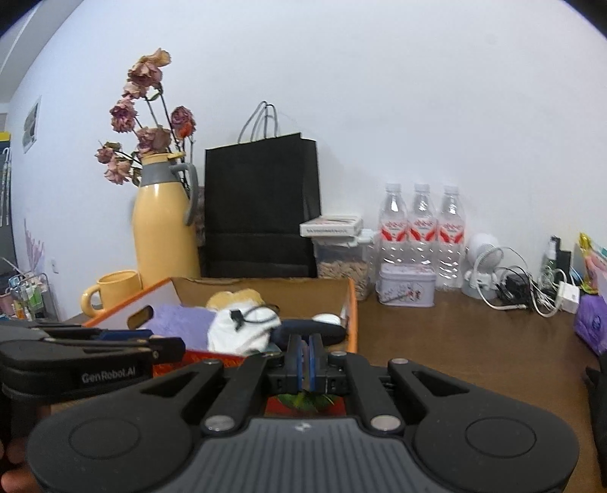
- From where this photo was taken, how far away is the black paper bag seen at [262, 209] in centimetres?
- 56.0 cm
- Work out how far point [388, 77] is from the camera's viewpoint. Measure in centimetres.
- 49.5 cm
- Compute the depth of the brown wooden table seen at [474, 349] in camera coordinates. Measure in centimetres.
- 32.7 cm
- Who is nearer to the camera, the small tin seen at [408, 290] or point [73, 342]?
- point [73, 342]
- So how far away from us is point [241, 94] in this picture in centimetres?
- 60.5 cm
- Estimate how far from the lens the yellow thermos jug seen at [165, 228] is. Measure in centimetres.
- 49.0 cm
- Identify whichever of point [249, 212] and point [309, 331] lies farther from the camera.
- point [249, 212]
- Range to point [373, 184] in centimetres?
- 58.1 cm
